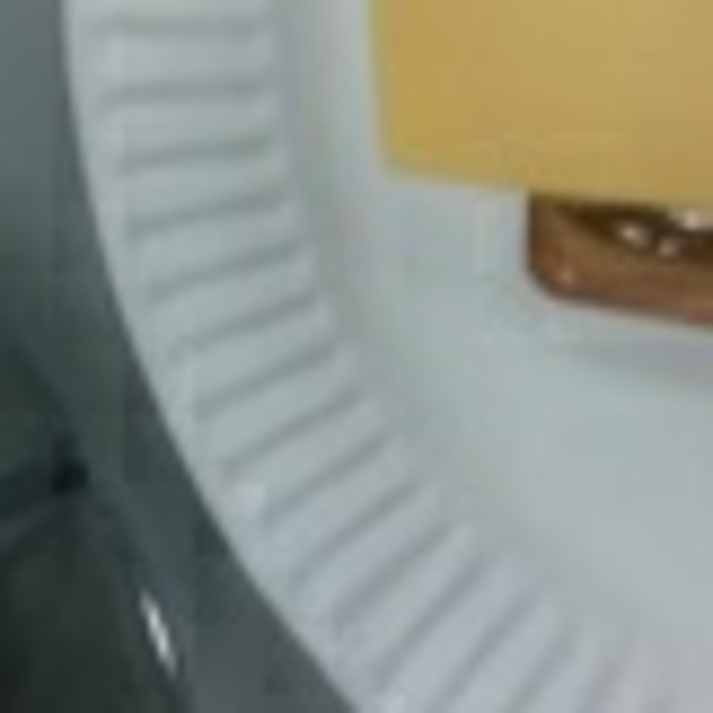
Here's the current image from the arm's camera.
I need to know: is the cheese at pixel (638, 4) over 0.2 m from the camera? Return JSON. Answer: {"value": false}
